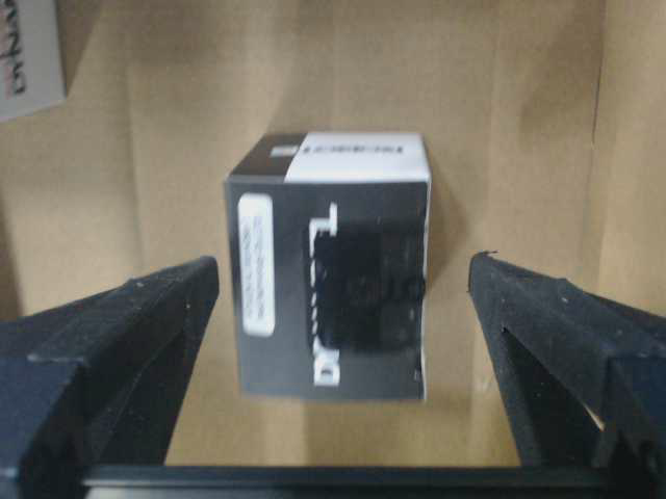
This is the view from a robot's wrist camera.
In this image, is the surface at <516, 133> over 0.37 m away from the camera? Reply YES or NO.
NO.
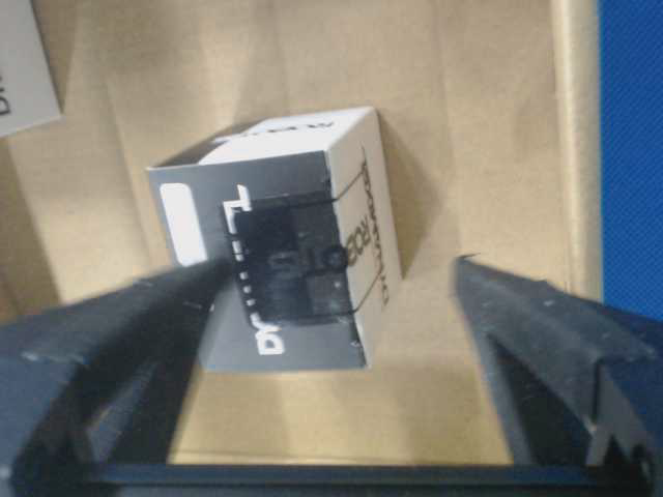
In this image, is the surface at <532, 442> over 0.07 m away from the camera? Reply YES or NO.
YES.
